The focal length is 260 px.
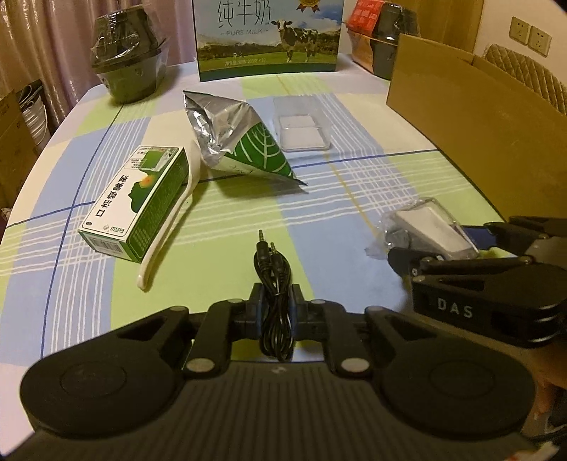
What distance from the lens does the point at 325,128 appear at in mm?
316

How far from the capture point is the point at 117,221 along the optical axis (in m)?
0.175

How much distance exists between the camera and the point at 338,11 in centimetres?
36.3

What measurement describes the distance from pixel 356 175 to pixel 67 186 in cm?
33.6

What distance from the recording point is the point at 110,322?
0.501 ft

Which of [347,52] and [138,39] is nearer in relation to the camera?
[138,39]

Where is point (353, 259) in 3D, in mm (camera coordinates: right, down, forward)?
(57, 26, 196)

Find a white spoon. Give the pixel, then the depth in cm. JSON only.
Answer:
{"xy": [167, 227], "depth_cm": 20.3}

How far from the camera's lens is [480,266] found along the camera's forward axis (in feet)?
0.347

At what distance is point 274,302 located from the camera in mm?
140

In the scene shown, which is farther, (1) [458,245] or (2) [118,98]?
(2) [118,98]

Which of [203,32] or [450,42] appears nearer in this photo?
[203,32]

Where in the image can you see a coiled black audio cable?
(275, 284)

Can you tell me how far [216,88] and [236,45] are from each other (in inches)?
3.53

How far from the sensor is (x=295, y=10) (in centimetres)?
35.2

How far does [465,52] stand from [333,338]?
53.2 cm

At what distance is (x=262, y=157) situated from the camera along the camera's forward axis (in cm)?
22.7

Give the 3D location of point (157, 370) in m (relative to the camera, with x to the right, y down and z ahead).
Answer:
(-0.030, 0.036, 0.054)

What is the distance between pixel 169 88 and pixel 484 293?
0.517 m

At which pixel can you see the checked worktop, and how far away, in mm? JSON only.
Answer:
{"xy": [220, 248], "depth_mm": 200}
